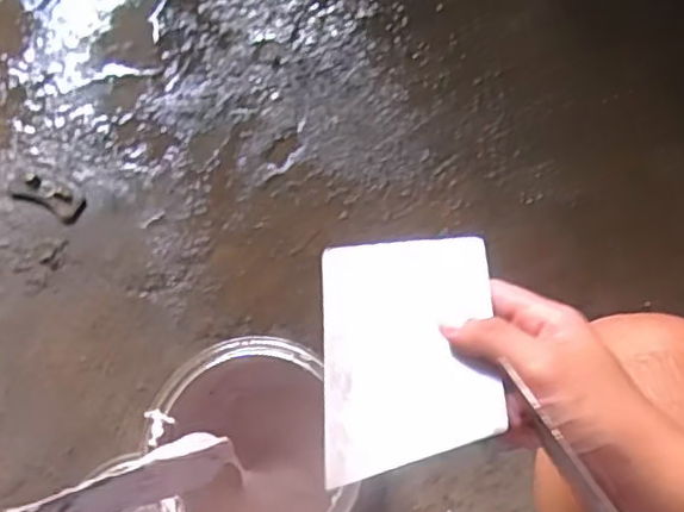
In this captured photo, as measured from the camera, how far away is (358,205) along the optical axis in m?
0.801

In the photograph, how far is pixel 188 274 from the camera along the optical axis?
2.567 feet

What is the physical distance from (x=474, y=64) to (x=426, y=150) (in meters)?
0.126

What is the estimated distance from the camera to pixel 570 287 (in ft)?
2.469

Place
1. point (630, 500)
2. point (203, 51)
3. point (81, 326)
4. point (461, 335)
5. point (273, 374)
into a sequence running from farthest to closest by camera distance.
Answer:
point (203, 51), point (81, 326), point (273, 374), point (461, 335), point (630, 500)

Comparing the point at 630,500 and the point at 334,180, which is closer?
the point at 630,500

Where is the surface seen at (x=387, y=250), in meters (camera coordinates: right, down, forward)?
(0.028, -0.003, 0.438)

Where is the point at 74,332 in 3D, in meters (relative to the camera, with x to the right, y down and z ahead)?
(-0.283, 0.081, 0.768)

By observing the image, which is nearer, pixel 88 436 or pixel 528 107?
pixel 88 436

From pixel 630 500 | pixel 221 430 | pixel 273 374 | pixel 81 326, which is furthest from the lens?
pixel 81 326

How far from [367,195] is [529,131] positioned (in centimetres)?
19.5

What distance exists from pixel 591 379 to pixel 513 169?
489 millimetres

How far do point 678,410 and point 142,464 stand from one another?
292 millimetres

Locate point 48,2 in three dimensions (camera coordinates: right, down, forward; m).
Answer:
(-0.366, -0.315, 0.903)

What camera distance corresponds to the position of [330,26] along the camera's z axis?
874 millimetres

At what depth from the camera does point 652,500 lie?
323mm

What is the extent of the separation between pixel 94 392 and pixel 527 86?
57.9 cm

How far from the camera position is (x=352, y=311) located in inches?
16.82

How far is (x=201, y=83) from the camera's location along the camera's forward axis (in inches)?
33.65

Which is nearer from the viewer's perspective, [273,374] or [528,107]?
[273,374]

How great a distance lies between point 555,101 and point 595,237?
0.549ft

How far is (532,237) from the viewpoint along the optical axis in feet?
2.526

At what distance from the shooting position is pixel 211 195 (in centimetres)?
81.2
